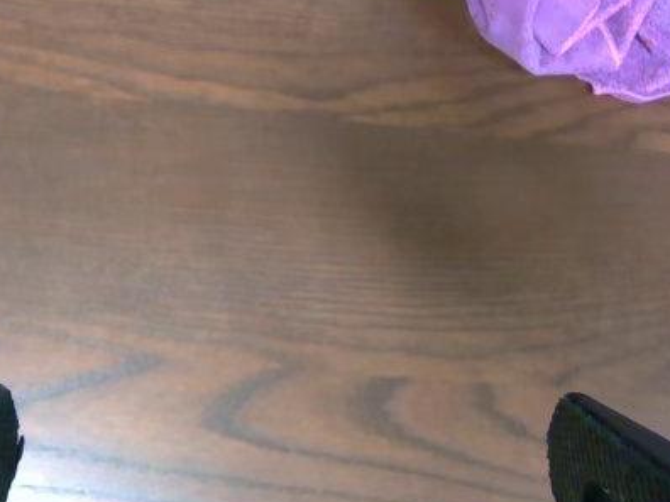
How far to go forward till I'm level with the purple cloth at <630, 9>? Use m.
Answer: 0.362 m from the fingertips.
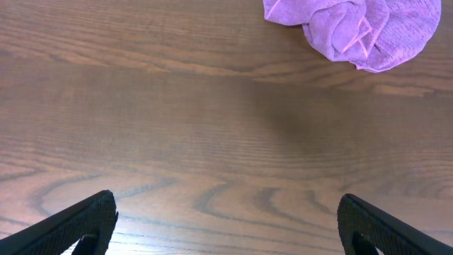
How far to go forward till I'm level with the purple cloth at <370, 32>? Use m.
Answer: 0.364 m from the fingertips.
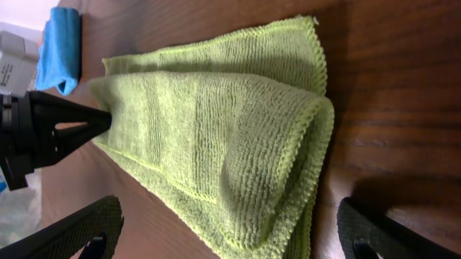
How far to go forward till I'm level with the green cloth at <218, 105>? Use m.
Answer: 0.040 m from the fingertips.
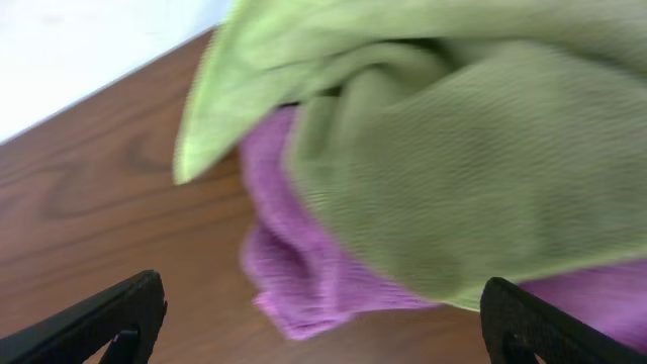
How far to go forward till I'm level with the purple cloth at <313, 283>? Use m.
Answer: 0.055 m from the fingertips.
